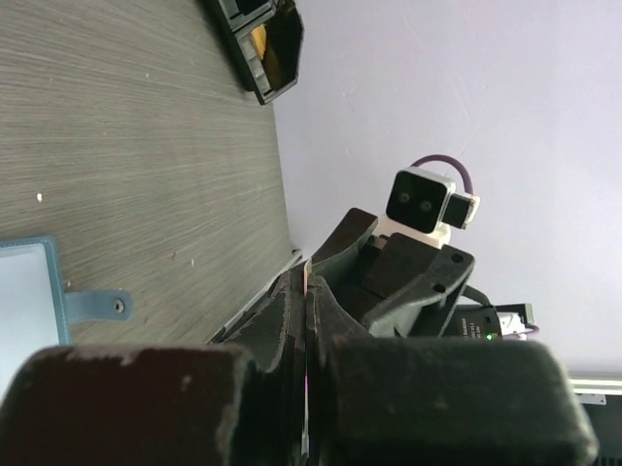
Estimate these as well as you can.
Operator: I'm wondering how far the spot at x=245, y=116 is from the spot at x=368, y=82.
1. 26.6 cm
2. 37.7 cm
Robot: 1. 26.6 cm
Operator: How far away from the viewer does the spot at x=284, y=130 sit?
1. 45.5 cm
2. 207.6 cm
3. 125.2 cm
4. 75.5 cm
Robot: 4. 75.5 cm
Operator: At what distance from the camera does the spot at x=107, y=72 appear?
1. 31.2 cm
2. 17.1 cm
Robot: 1. 31.2 cm
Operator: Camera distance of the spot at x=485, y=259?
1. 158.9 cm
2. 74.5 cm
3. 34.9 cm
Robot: 2. 74.5 cm
